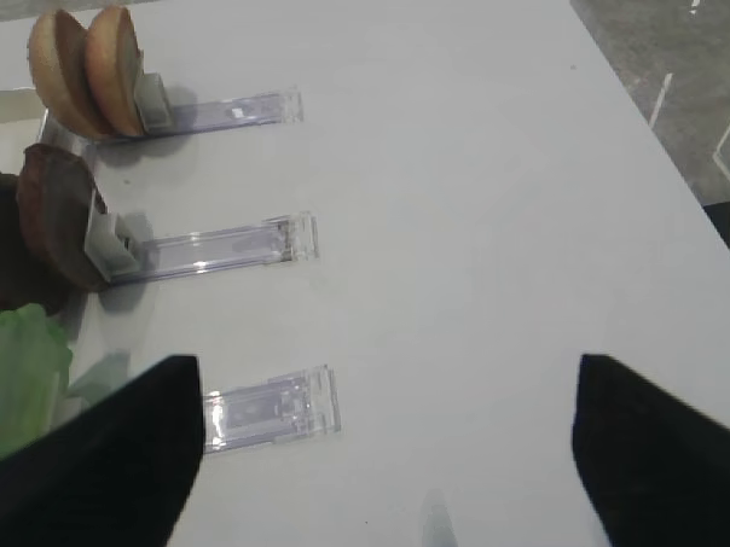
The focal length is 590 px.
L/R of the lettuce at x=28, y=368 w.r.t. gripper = Left.
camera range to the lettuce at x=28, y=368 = 285 mm.
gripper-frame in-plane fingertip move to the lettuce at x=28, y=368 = 172 mm left, 80 mm down.
